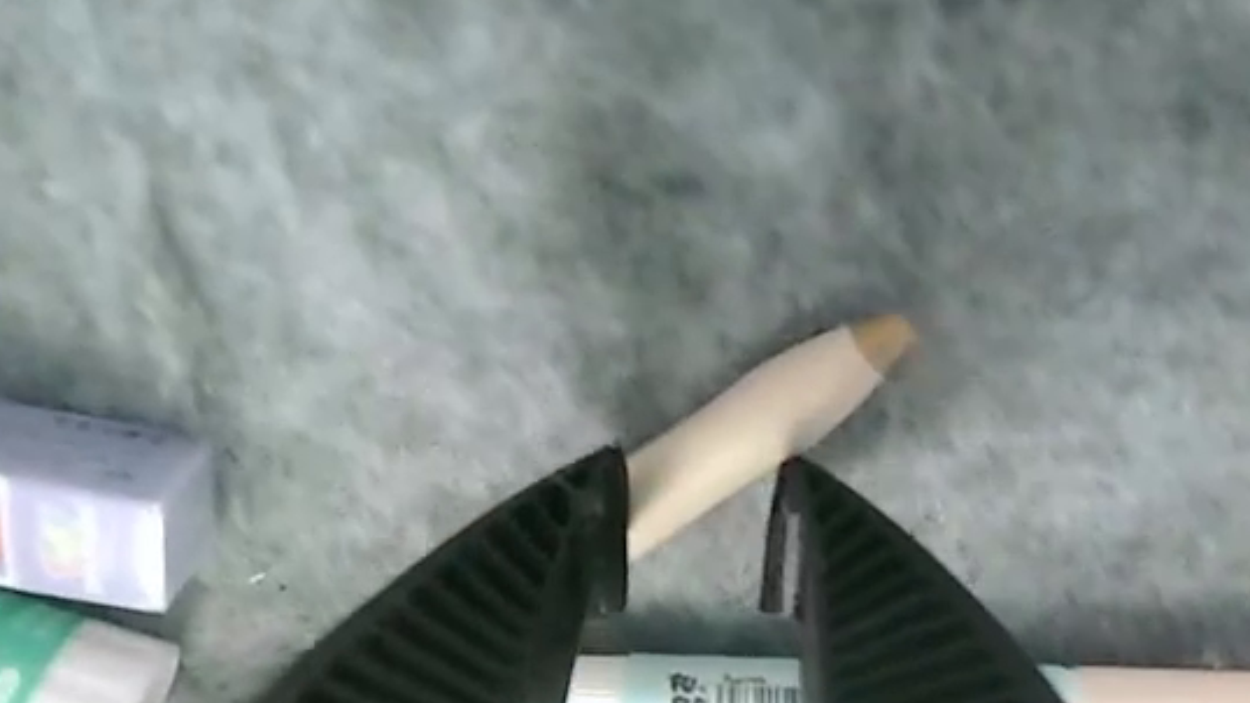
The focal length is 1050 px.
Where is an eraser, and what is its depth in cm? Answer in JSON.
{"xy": [59, 501], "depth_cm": 11.9}
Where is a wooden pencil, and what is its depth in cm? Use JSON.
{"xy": [792, 392], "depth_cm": 12.0}
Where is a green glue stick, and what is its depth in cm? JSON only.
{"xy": [36, 690], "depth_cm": 13.1}
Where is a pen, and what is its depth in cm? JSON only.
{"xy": [734, 694], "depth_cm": 13.7}
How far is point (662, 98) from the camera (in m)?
0.112
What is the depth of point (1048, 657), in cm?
13.6
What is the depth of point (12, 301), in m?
0.122
